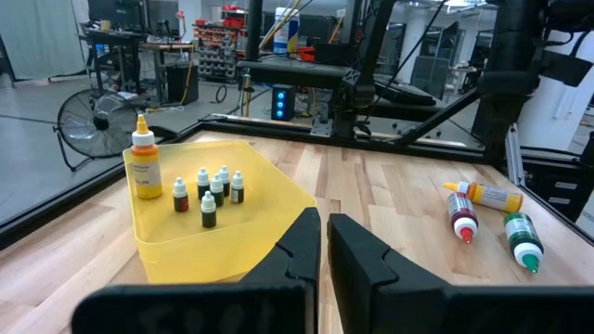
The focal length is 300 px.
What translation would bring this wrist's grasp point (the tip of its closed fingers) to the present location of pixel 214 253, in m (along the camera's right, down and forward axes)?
(-0.101, 0.071, 0.213)

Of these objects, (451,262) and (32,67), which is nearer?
(451,262)

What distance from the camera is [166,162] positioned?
20.62 inches

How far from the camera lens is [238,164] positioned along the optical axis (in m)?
0.582

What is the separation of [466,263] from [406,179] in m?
0.276

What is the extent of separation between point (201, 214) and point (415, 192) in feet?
1.446

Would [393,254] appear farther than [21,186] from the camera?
No

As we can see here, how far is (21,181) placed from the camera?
212.0cm

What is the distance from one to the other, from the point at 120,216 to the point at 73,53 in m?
5.090

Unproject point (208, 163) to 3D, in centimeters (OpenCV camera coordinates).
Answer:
(-17.0, -1.2, 56.0)

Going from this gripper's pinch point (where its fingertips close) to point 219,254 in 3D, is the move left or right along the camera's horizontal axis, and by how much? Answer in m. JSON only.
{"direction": "left", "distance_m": 0.097}

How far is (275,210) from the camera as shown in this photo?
50.9 cm

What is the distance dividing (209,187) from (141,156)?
0.123m

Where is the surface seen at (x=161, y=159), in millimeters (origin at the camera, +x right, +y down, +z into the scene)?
(-238, -19, 517)

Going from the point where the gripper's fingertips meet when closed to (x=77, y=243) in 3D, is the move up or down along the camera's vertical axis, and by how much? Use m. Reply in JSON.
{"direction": "down", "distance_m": 0.083}

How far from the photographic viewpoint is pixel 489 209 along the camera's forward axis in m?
0.601

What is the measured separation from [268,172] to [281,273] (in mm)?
441

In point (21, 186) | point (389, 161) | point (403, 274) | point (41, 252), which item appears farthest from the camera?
point (21, 186)

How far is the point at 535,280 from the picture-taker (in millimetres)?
428

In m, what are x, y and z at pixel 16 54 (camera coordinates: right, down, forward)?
(-3.726, -1.522, 3.919)

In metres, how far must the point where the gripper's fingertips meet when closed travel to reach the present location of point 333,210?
0.452

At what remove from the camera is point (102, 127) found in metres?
2.499

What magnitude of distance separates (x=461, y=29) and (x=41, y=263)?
187.19 inches

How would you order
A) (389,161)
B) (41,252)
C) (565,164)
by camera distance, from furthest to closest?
(565,164)
(389,161)
(41,252)

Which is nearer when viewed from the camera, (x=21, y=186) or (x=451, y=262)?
(x=451, y=262)

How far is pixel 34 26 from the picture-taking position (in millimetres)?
3908

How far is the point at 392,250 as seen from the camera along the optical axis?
7.2 centimetres
